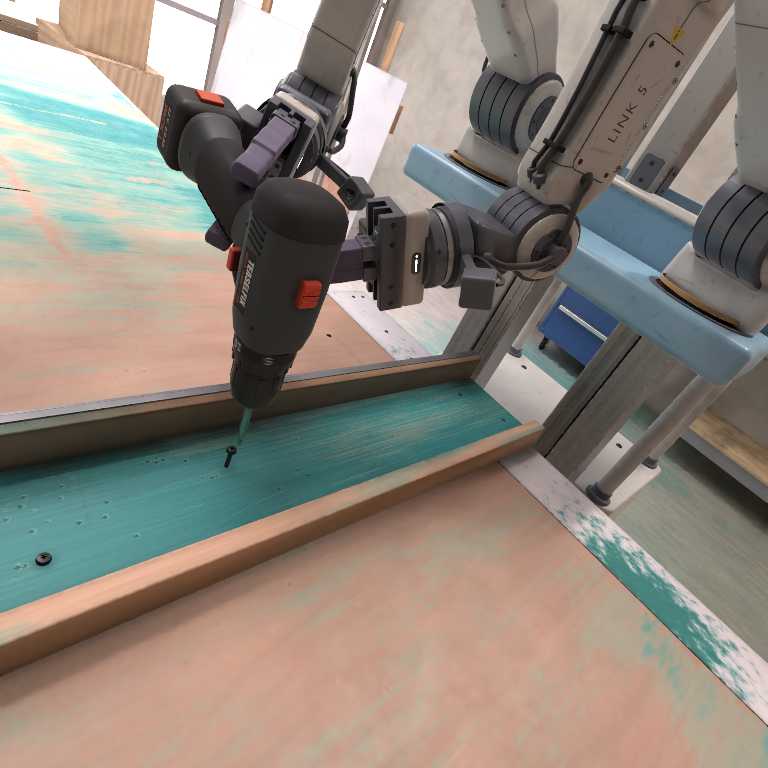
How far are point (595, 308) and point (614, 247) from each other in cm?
247.6

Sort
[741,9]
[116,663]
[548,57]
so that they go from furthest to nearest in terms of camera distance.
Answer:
1. [548,57]
2. [741,9]
3. [116,663]

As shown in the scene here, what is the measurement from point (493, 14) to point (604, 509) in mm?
841

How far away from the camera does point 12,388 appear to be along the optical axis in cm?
42.2

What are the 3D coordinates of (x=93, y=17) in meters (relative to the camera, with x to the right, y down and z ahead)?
(-1.535, -1.936, 2.660)

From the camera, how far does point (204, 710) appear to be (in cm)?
29.6

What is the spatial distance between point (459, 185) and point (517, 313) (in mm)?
307

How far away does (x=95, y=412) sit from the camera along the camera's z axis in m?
0.37

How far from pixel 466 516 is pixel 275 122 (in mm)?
401

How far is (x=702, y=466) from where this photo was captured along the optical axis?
291.0 cm

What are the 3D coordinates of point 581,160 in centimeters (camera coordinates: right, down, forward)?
(15.0, -17.0, 38.2)

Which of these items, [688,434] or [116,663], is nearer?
[116,663]

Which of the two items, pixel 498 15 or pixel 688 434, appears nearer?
pixel 498 15

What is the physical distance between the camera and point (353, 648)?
1.187 ft

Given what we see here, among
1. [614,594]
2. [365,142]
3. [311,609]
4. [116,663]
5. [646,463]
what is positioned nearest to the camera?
[116,663]

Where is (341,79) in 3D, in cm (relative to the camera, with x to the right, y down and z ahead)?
(-4.2, -30.3, 50.1)

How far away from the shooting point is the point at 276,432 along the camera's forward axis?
485 millimetres

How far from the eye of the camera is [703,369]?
53.4 centimetres

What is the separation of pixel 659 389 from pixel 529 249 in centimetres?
328.6

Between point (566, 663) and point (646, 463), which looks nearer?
point (566, 663)

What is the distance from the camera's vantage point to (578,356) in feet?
10.19

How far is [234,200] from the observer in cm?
33.6

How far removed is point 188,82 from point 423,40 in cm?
192.4
